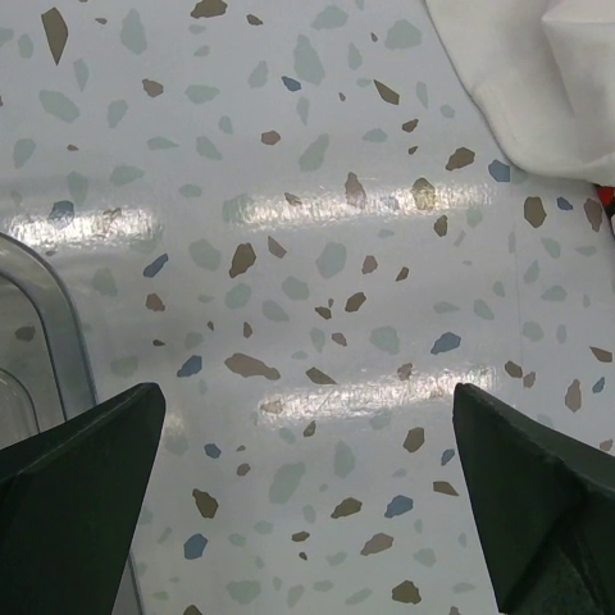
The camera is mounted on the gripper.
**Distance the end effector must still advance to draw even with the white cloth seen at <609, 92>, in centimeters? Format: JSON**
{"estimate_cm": 16.9}

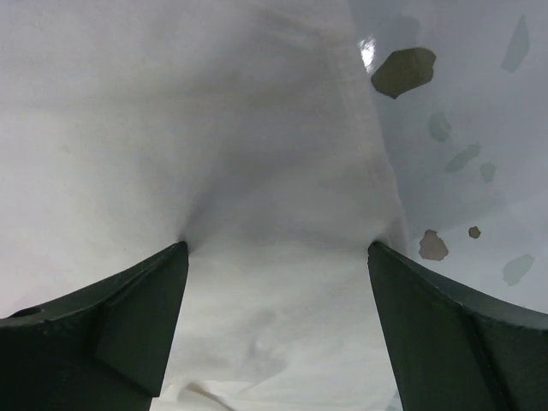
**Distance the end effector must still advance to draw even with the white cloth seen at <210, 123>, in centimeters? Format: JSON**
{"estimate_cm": 1.4}

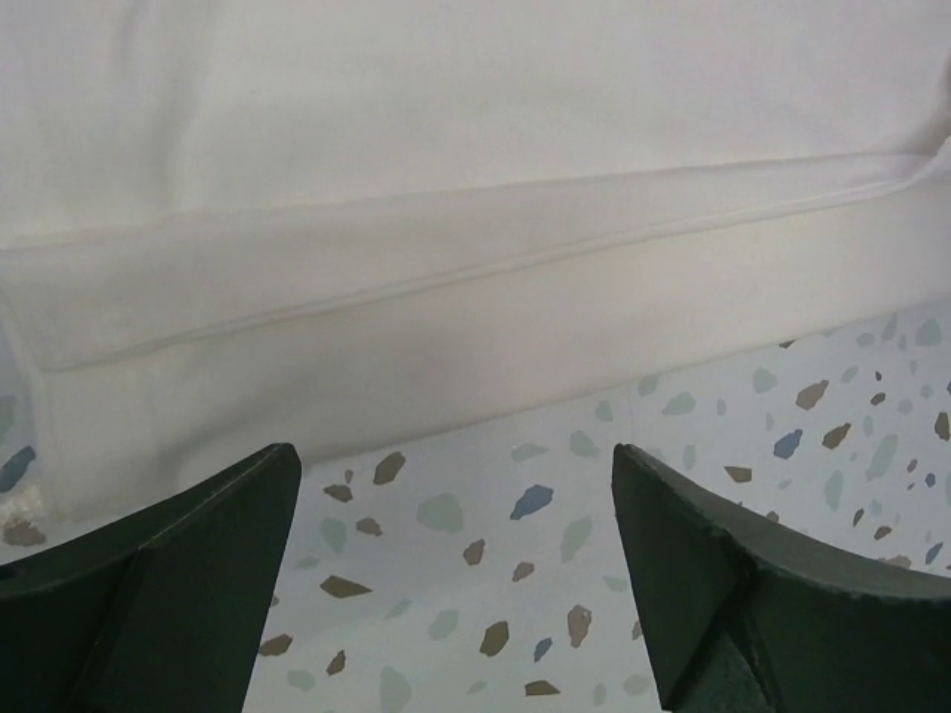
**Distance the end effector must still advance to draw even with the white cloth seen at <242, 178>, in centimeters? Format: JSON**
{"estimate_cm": 7.7}

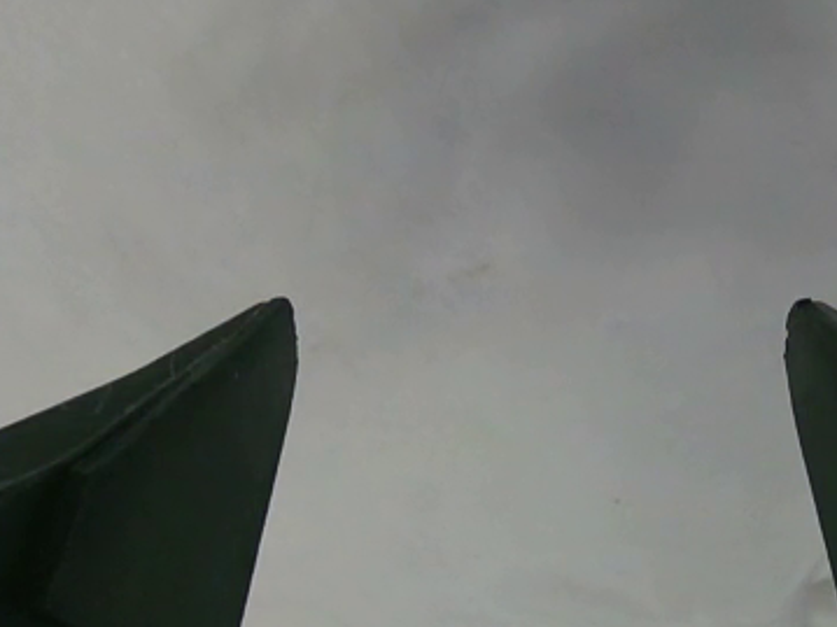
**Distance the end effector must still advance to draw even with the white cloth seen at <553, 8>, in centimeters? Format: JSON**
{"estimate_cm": 7.3}

